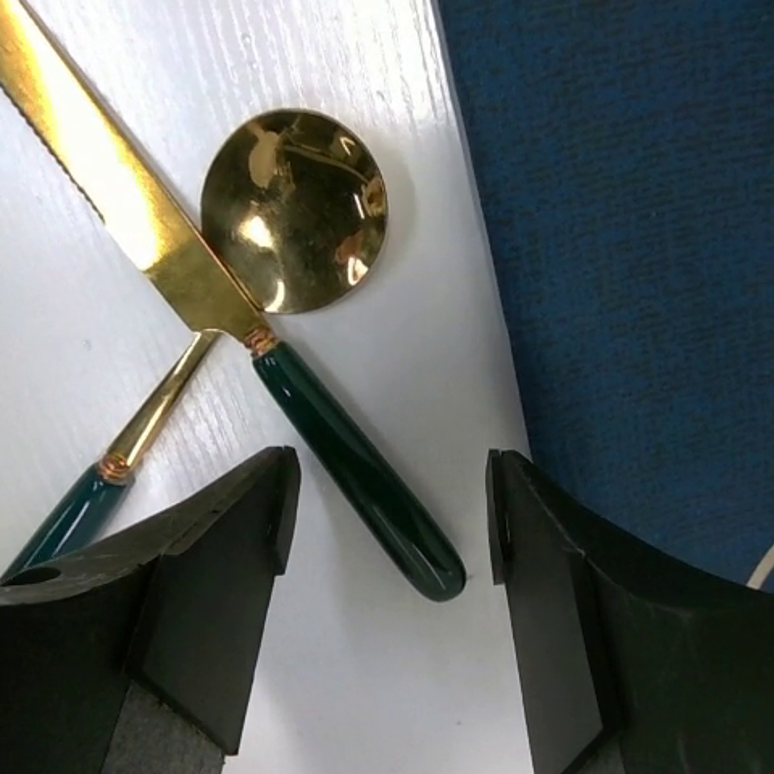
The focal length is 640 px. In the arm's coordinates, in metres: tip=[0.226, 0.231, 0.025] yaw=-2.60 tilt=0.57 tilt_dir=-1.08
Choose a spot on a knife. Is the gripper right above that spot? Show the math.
Knife: pixel (36, 73)
Going straight down, the gripper lands at: (390, 442)
Offset right in the image ≈ -0.074 m
Offset up in the image ≈ 0.087 m
Image right, in the arm's axes = (cos(yaw), sin(yaw)) = (cos(-2.60), sin(-2.60)) = (-0.857, -0.516)
Image up, in the arm's axes = (-sin(yaw), cos(yaw)) = (0.516, -0.857)
Move = offset right * image right + offset up * image up = -0.074 * (-0.857, -0.516) + 0.087 * (0.516, -0.857) = (0.108, -0.036) m
Target = tip + move = (0.226, 0.231) + (0.108, -0.036) = (0.334, 0.195) m
Length of the move = sqrt(0.108^2 + (-0.036)^2) = 0.114 m
Lined up (within 0.02 m)? 0.114 >= 0.02, so no
